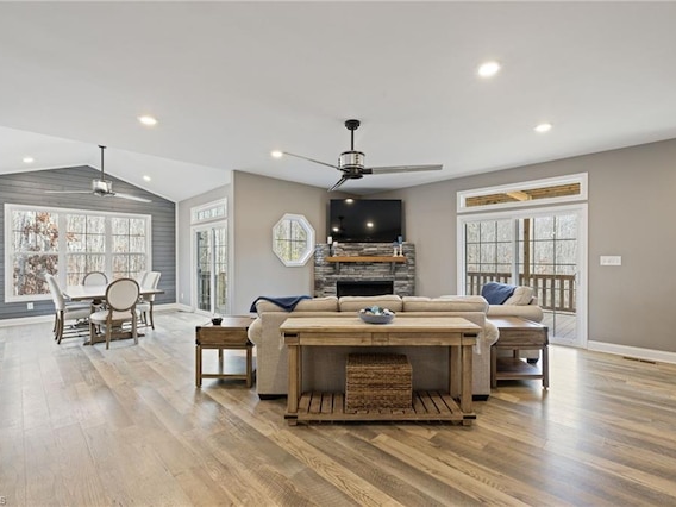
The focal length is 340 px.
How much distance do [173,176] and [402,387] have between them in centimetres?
633

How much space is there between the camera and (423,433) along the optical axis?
2.46 m

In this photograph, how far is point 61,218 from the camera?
6849 mm

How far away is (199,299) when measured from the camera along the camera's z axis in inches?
307

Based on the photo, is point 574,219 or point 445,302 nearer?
point 445,302

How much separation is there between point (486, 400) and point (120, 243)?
26.0 feet

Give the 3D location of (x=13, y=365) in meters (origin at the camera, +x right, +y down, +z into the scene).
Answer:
(-3.83, 1.33, 3.96)

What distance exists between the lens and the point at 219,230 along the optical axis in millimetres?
7288

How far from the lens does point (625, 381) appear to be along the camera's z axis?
347 centimetres

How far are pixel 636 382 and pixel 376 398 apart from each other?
2.81 metres

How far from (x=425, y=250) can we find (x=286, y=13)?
17.0ft

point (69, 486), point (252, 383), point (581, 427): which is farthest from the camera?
point (252, 383)

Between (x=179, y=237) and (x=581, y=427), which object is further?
(x=179, y=237)

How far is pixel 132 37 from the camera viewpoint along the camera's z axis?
6.97 ft

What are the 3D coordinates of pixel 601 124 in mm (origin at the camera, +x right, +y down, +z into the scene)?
(2804, -1375, 3621)

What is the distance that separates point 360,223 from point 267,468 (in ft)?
16.9

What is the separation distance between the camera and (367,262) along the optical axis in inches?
265

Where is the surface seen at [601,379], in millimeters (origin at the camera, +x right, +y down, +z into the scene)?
(2734, 1304, 3530)

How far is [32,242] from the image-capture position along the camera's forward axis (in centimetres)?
654

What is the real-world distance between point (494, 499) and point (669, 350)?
12.8 feet

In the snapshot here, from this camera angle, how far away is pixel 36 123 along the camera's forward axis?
11.5 feet

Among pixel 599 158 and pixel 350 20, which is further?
pixel 599 158

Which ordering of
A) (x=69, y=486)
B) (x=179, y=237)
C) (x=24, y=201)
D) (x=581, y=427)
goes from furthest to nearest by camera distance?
(x=179, y=237) → (x=24, y=201) → (x=581, y=427) → (x=69, y=486)
